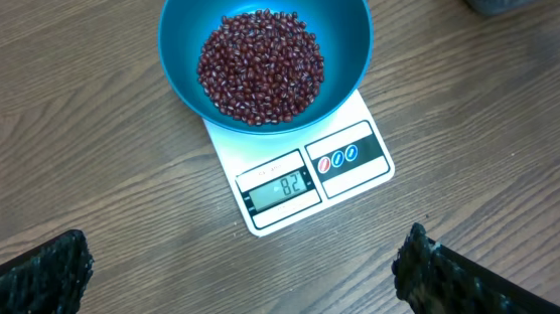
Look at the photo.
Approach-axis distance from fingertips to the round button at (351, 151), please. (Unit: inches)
8.1 inches.
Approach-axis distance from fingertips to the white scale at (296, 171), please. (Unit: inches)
7.7 inches.
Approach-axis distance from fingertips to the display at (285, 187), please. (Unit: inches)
7.3 inches.
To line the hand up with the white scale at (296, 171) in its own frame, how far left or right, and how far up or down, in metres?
0.045 metres to the right; 0.098 metres down.
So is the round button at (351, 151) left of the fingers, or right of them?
Right.
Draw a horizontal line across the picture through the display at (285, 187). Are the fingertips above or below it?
Below.
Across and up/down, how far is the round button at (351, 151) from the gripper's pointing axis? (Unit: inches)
3.9 inches to the right; 3.2 inches down.
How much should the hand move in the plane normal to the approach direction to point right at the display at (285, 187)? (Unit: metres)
0.034 metres to the right; 0.111 metres down.
